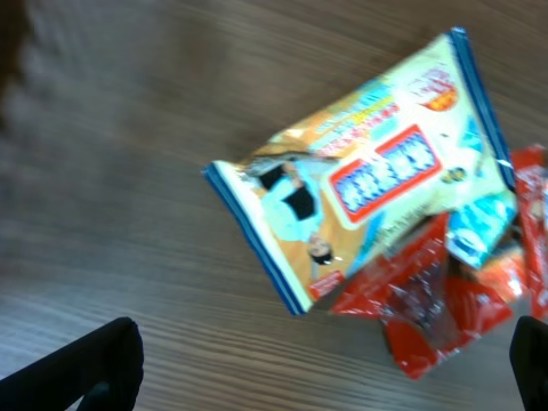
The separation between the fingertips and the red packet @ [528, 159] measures twenty-eight centimetres.
